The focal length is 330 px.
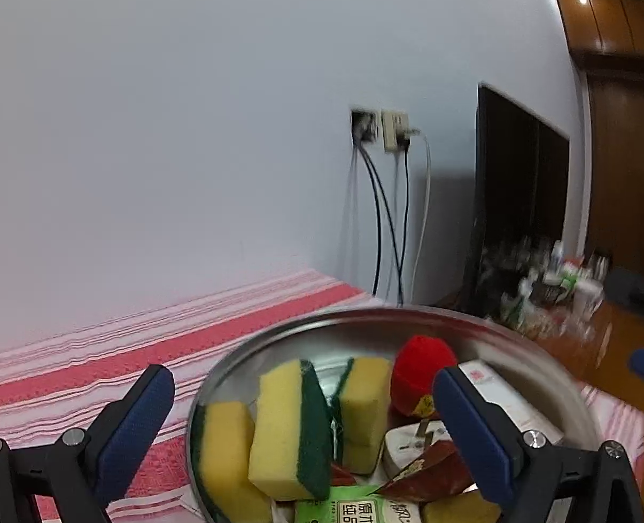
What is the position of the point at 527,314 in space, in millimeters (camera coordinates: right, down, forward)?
(525, 132, 710)

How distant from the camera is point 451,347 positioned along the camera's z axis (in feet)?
0.938

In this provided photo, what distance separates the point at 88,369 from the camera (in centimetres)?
29.3

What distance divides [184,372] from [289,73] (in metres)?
0.496

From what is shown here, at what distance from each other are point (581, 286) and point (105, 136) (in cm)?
116.7

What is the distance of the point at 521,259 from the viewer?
2.725ft

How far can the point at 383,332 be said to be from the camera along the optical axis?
30.5 cm

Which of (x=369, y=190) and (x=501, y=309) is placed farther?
(x=501, y=309)

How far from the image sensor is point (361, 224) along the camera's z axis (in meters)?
0.685

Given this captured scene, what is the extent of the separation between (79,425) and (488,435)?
0.315m

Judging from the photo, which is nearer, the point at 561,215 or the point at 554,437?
the point at 554,437

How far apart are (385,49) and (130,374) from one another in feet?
2.523

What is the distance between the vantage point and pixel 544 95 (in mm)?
1246

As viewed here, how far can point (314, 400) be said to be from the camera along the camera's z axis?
16.1 centimetres

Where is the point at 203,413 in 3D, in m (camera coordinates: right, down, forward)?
(-0.070, 0.092, 0.173)

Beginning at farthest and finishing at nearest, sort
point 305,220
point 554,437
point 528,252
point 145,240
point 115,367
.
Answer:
point 528,252 → point 305,220 → point 145,240 → point 115,367 → point 554,437

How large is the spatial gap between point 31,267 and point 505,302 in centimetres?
102.1

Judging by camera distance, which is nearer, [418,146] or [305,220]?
[305,220]

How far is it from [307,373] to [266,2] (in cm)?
59.3

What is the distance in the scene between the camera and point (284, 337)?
0.892 feet

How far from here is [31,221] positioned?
0.311 meters

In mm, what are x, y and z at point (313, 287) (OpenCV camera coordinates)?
(-13, 42, 537)

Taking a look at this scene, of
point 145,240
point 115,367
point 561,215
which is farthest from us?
point 561,215
